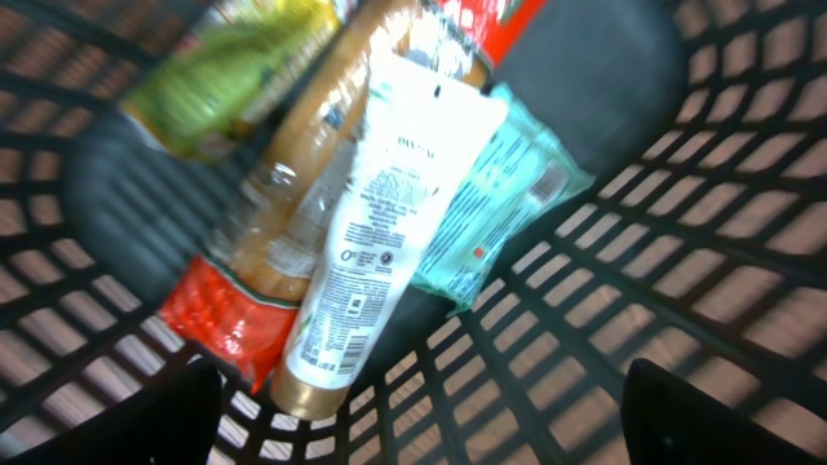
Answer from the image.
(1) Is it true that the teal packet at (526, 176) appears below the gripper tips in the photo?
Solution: no
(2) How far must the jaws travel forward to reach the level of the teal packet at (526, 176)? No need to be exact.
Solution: roughly 18 cm
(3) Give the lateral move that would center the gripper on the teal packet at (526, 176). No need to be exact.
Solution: right by 7 cm
